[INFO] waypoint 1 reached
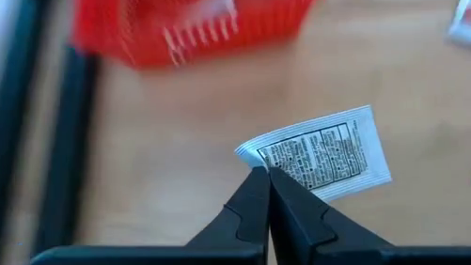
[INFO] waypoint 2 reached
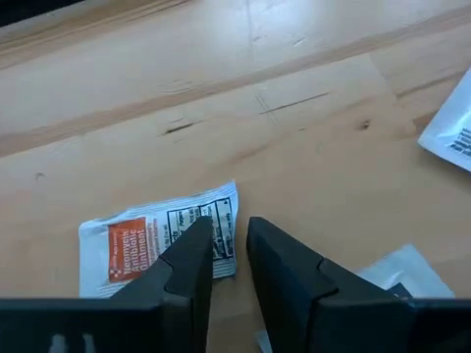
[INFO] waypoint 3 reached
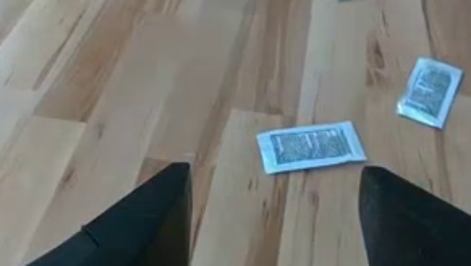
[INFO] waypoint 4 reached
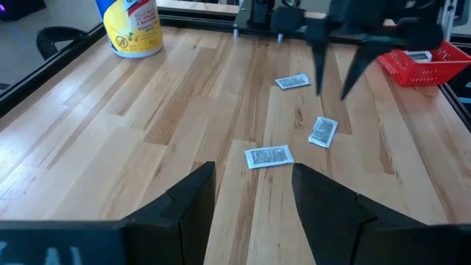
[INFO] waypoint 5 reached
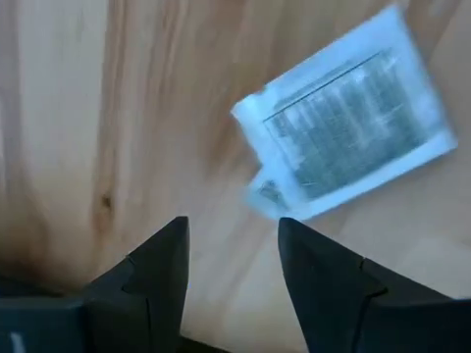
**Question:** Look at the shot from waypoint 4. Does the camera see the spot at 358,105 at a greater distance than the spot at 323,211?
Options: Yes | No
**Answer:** Yes

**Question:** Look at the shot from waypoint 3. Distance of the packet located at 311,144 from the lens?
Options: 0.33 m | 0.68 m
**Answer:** 0.33 m

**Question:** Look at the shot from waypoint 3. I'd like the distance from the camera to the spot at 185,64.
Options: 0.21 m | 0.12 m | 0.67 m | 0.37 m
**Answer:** 0.37 m

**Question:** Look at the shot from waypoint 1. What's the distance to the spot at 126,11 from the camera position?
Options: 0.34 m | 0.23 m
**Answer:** 0.23 m

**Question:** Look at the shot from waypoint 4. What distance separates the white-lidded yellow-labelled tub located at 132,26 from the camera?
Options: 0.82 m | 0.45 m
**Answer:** 0.45 m

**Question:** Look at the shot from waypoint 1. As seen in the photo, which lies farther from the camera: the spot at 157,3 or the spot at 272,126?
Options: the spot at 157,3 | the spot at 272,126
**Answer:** the spot at 157,3

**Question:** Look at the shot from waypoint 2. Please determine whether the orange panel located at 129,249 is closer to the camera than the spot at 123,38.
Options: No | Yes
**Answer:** Yes

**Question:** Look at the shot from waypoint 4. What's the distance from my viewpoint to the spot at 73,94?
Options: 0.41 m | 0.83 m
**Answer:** 0.41 m

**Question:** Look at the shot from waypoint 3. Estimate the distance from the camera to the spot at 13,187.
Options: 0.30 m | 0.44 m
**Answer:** 0.30 m

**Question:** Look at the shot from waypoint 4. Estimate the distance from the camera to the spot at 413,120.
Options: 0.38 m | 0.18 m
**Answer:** 0.38 m

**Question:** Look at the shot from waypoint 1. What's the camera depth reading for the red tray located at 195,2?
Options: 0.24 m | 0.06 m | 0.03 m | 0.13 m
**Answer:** 0.24 m

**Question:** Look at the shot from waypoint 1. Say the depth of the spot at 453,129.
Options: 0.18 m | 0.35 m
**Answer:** 0.18 m

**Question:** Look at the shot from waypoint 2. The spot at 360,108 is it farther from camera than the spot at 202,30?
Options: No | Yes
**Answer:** No

